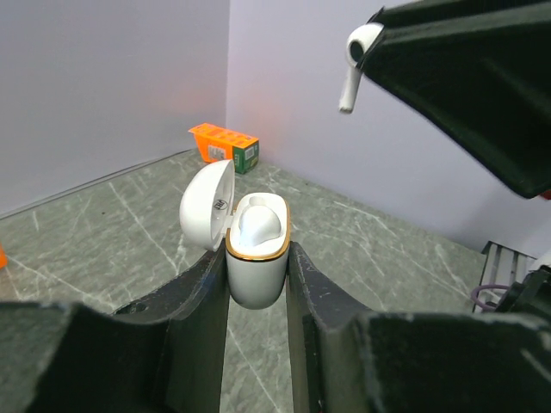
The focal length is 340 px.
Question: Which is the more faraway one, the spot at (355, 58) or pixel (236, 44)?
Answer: pixel (236, 44)

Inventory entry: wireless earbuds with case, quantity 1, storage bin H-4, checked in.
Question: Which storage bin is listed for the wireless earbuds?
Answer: Bin H-4

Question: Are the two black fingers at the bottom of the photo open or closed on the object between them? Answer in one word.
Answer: Closed

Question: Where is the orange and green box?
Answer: It is on the grey surface, next to the wall at the back.

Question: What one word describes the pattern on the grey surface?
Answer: Marbled

